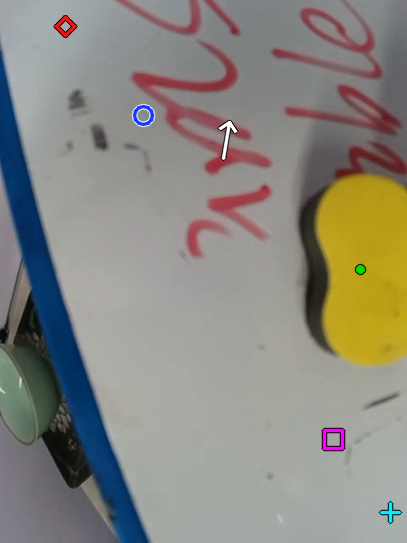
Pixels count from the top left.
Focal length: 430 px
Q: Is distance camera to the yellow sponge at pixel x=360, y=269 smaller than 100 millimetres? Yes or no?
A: yes
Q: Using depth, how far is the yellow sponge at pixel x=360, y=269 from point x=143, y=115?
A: Around 59 millimetres.
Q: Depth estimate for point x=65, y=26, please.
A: About 95 millimetres from the camera.
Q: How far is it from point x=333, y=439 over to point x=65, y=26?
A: Estimated: 116 millimetres.
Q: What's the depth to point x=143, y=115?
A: 96 millimetres, roughly.
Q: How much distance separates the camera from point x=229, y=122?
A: About 100 millimetres from the camera.
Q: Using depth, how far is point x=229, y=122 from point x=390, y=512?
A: About 100 millimetres.
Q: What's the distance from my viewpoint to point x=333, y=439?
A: 90 millimetres.
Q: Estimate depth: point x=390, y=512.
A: 89 millimetres from the camera.
